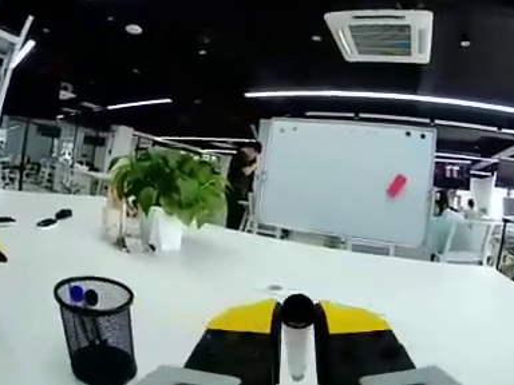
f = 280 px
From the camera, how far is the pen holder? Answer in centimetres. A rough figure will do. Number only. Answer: 19
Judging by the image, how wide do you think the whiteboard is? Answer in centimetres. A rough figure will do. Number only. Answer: 62
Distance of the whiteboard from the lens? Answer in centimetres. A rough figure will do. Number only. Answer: 143
